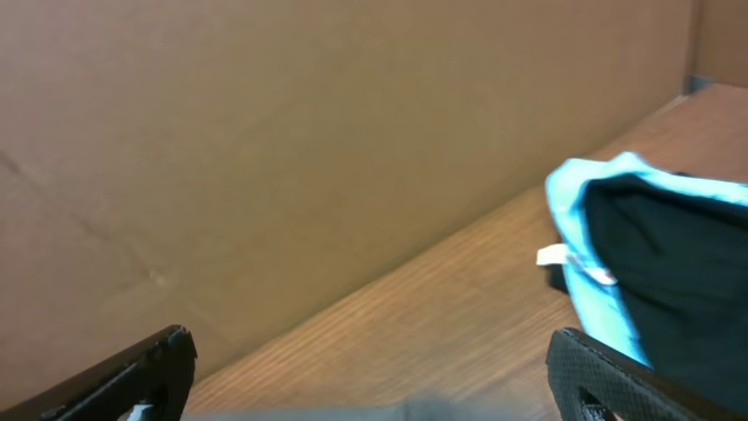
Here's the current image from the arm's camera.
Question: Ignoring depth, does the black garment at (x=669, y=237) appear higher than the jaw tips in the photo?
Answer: Yes

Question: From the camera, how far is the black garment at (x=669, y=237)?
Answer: 29.5 cm

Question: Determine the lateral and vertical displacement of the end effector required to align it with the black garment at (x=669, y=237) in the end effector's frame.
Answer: Right: 23.3 cm and down: 7.2 cm

